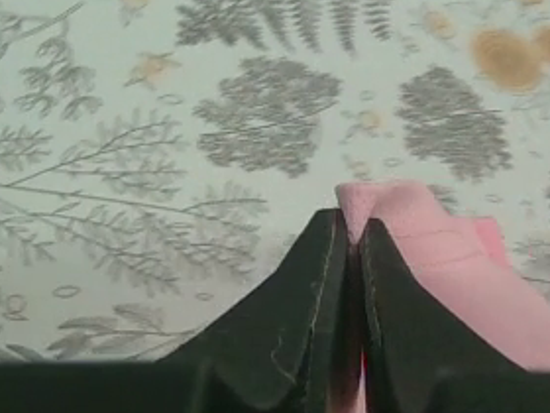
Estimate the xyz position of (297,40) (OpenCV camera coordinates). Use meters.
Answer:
(0.011, -0.077, 0.352)

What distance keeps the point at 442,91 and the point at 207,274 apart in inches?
5.98

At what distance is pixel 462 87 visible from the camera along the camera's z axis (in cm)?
37.0

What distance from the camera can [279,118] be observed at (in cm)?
33.0

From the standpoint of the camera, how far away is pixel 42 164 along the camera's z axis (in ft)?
0.954

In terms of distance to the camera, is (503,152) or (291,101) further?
(503,152)

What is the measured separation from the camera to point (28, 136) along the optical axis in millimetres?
294

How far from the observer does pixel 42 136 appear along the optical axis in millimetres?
295

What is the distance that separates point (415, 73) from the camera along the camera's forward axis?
36.4 cm

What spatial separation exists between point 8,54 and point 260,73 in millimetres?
101

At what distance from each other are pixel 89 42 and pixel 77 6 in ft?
0.060

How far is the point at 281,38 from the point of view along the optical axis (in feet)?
1.147

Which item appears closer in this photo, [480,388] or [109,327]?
[480,388]

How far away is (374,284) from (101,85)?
23.0cm

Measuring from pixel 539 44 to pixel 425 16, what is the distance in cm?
6.9

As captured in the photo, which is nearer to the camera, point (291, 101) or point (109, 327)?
point (109, 327)

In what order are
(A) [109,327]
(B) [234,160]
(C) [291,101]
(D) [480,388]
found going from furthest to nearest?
(C) [291,101] > (B) [234,160] > (A) [109,327] > (D) [480,388]

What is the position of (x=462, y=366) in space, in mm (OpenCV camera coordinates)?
(19, 16, 79)

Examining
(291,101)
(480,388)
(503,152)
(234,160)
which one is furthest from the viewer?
(503,152)

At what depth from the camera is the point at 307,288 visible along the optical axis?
105 mm

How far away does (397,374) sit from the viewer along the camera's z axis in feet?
0.246

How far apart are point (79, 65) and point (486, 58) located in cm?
20.0

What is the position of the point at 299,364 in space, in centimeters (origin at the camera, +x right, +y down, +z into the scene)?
(0.3, 1.6, 8.0)
